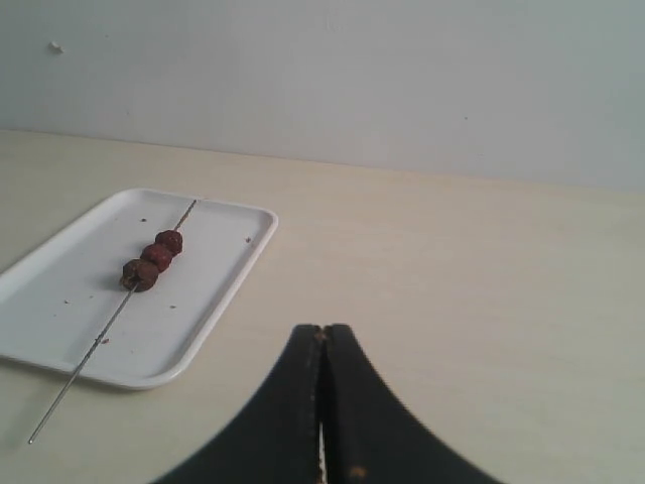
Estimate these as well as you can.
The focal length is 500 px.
<question>How far back from the lens is the spot at 73,112?</question>
<answer>0.670 metres</answer>
<question>i need the depth for the spot at 621,324</question>
<answer>0.423 metres</answer>
<question>Which one is more distant from the lens: the spot at 609,257 or the spot at 606,184?</question>
<answer>the spot at 606,184</answer>
<question>Depth estimate for the spot at 210,99, please.</question>
<answer>0.636 metres</answer>
<question>For the log: distance between the spot at 570,81 and the spot at 621,324?</question>
<answer>0.290 metres</answer>
<question>Compute the depth difference, the spot at 17,111 minus the spot at 570,81.</question>
<answer>0.107 metres</answer>
<question>How far are the spot at 609,257 and the spot at 210,99 from each other?</question>
<answer>0.492 metres</answer>
